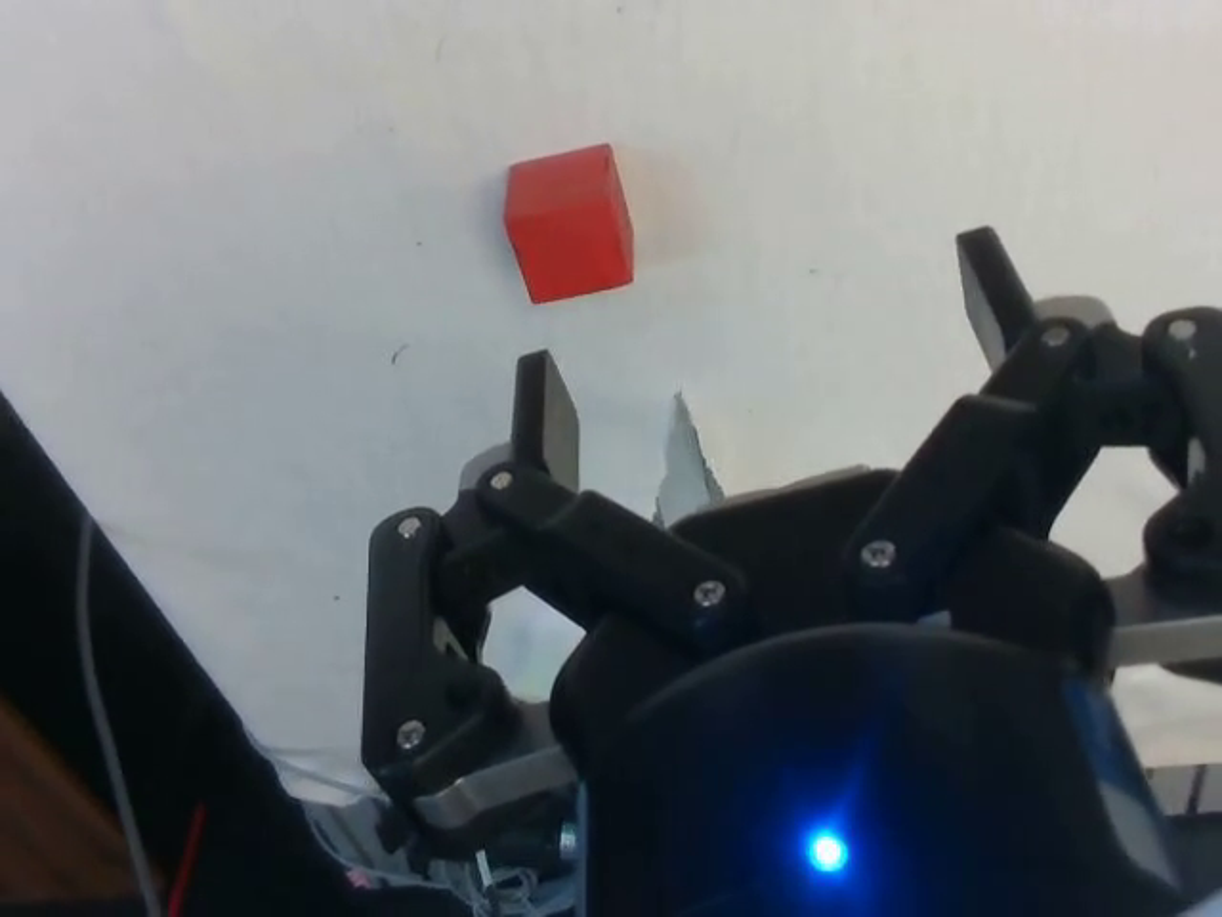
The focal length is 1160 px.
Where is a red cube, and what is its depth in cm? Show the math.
Location: (566, 211)
Endpoints: (552, 155), (583, 293)
Size in pixels = √((583 − 552)² + (293 − 155)²) = 141 px
Real size ≈ 6.6 cm
Distance from the camera = focal length × real size ÷ size in pixels = 1160 × 6.6 ÷ 141 = 54.3 cm
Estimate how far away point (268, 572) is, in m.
0.758
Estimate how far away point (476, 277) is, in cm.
59.8
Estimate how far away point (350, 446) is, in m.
0.679
